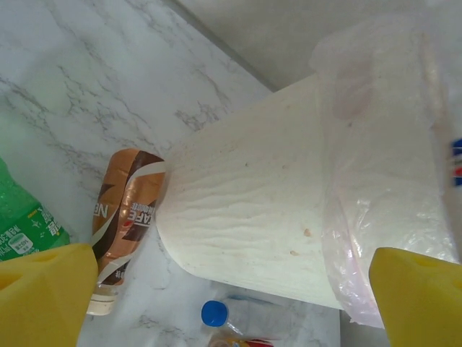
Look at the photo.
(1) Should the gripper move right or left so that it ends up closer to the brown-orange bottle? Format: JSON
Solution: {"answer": "left"}
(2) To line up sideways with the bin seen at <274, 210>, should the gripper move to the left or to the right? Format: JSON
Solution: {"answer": "right"}
